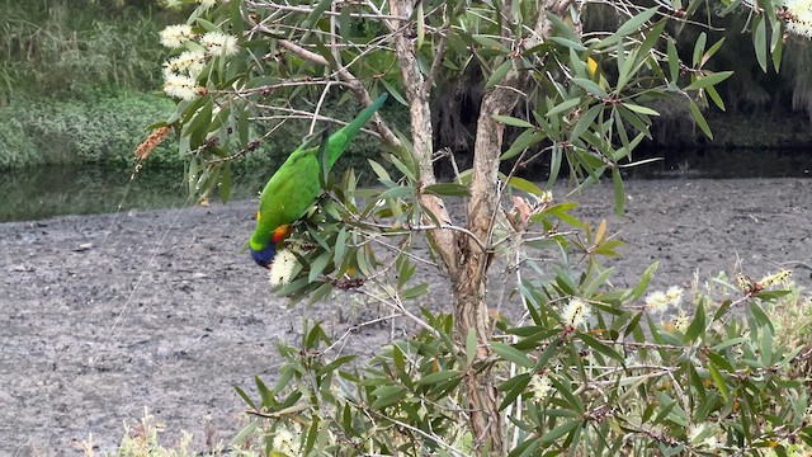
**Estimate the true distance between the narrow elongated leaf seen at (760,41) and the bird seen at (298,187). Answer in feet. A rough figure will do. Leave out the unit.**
2

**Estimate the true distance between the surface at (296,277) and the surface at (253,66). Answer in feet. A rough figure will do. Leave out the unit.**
1

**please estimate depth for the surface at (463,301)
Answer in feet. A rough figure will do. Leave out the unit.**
6

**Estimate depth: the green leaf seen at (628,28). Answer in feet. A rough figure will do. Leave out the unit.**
5

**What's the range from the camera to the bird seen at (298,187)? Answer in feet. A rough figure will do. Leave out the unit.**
6

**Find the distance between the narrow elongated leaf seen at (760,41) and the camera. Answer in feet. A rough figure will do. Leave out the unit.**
5

